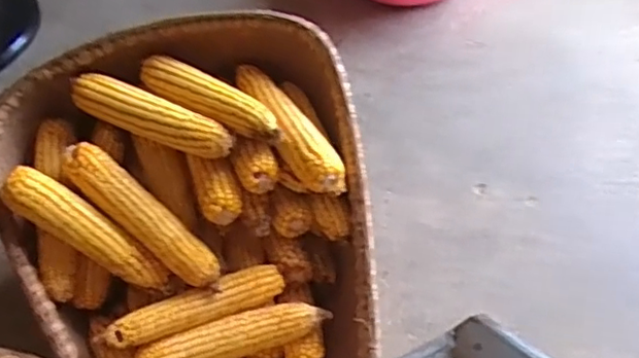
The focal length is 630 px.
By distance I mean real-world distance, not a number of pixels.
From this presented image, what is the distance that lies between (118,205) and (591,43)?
908 mm

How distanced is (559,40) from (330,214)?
25.99 inches

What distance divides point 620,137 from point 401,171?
0.362 metres

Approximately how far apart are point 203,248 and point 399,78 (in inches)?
21.46

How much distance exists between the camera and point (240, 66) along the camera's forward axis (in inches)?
32.32

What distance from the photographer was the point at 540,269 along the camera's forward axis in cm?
89.1

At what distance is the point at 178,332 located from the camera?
2.402ft

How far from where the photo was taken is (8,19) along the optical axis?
125.4 centimetres

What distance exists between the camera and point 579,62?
114.2 centimetres

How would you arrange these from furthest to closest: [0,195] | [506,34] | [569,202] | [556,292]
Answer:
[506,34] → [569,202] → [556,292] → [0,195]

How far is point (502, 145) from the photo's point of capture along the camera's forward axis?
1036 millimetres

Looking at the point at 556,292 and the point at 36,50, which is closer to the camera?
the point at 556,292

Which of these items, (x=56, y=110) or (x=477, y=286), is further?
(x=477, y=286)

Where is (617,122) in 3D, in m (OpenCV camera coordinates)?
(0.491, -0.092, 1.050)

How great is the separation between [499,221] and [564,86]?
0.310m

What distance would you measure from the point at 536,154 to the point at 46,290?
748mm

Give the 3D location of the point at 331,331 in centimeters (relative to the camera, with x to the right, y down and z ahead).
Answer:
(1.5, 19.2, 78.4)

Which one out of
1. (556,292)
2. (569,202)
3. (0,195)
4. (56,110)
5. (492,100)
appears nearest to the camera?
(0,195)

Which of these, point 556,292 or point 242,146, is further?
point 556,292

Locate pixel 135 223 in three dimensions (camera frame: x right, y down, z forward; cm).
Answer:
(-21.5, 5.2, 73.2)

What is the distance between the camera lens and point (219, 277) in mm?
745

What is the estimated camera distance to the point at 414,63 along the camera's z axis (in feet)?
3.813

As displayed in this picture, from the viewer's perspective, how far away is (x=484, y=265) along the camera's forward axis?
2.980 ft
